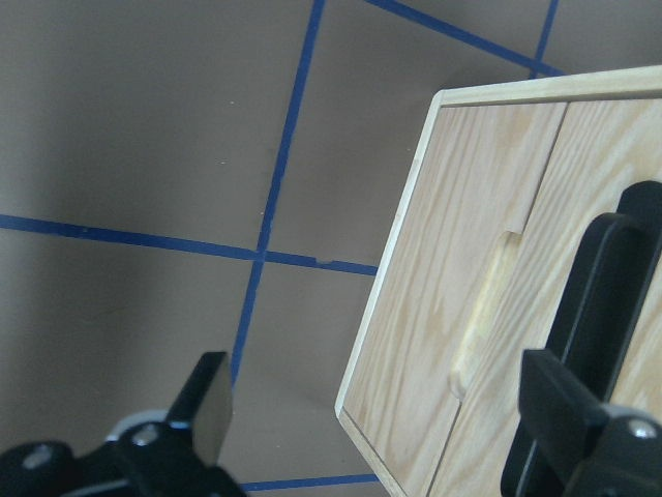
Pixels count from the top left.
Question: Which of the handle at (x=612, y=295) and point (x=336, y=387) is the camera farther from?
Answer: Point (x=336, y=387).

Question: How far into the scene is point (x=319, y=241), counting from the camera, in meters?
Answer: Approx. 0.445 m.

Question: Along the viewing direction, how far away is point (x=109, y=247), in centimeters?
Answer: Approx. 37.8 cm.

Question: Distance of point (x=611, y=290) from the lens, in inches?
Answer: Approx. 9.4 in.

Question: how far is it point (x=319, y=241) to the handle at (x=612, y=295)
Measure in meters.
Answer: Approx. 0.258 m.

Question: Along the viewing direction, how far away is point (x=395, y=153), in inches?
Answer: Approx. 17.9 in.

